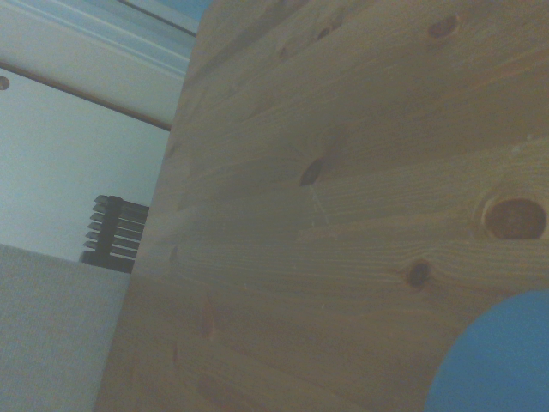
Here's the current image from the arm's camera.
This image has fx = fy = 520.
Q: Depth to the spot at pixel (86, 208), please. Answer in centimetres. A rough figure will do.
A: Close to 159 centimetres.
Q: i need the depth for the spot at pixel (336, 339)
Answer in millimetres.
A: 320 millimetres from the camera.
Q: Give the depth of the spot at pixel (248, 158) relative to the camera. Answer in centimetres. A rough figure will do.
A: The depth is 53 centimetres.
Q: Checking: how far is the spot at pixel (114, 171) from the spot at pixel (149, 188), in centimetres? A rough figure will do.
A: It's about 12 centimetres.
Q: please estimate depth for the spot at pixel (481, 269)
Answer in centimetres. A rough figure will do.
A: 24 centimetres from the camera.
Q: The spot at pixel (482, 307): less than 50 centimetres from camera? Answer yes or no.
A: Yes
